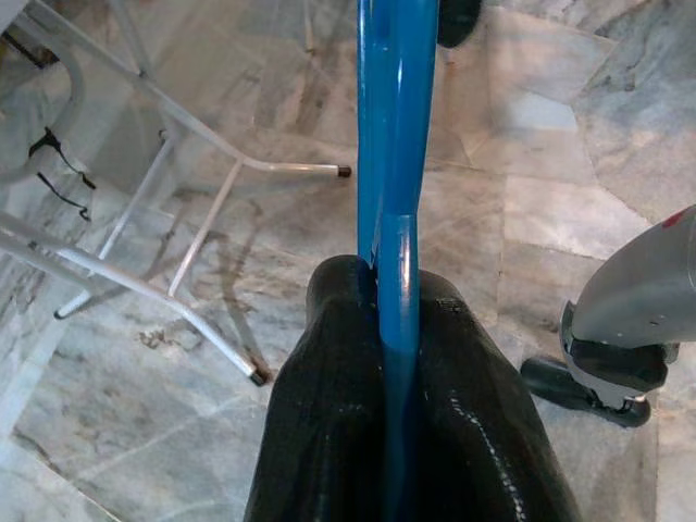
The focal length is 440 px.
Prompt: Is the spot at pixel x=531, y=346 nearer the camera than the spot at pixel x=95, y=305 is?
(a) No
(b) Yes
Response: (b) Yes

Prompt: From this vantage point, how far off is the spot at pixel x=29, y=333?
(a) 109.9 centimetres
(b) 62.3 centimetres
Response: (a) 109.9 centimetres

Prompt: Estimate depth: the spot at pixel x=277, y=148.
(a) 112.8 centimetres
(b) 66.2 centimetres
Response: (a) 112.8 centimetres

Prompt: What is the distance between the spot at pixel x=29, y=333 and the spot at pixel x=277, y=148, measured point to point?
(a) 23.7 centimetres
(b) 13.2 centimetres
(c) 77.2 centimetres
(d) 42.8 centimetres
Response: (c) 77.2 centimetres

